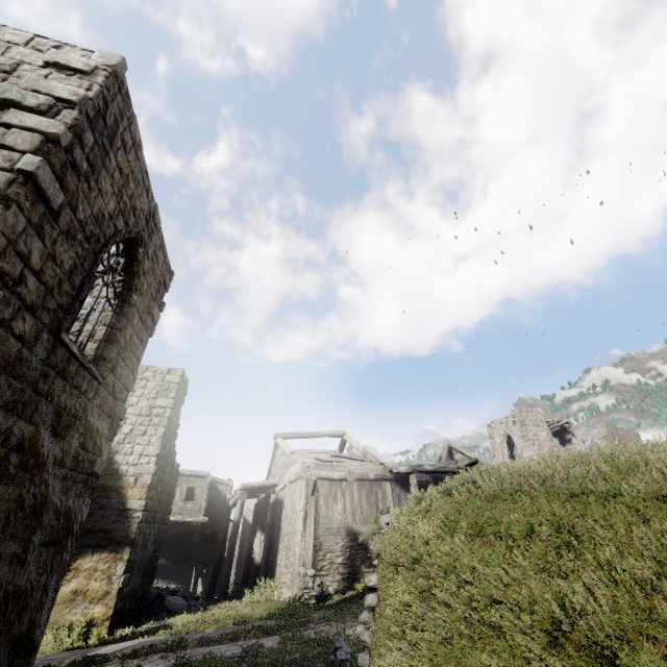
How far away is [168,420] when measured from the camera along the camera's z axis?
15211 millimetres

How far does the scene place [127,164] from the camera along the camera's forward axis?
6.68 metres

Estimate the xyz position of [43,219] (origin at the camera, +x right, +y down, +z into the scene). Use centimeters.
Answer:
(-397, -156, 456)

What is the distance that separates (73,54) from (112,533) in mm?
14798

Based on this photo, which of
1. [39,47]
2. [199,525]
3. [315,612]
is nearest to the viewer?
[39,47]

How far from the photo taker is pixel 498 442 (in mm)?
32750

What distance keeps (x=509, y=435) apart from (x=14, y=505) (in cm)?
3533

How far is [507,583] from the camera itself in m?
2.55

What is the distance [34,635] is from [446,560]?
25.5 feet

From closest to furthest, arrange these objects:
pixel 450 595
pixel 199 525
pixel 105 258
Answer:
pixel 450 595 → pixel 105 258 → pixel 199 525

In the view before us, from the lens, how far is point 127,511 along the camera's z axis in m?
13.2

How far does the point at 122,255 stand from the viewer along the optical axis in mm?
7539

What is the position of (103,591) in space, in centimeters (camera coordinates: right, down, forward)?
(-820, 921, 1191)

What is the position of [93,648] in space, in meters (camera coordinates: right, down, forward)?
(-7.00, 9.19, 9.72)

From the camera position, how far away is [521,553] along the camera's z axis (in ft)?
8.79

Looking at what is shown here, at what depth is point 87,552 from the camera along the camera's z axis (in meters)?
12.3

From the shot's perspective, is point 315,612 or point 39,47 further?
point 315,612

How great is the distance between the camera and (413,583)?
3.83 m

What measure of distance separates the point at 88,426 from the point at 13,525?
2065 mm

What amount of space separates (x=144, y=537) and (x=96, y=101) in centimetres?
1564

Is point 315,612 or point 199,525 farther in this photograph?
point 199,525

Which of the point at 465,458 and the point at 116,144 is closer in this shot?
the point at 116,144

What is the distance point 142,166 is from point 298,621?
13.6m
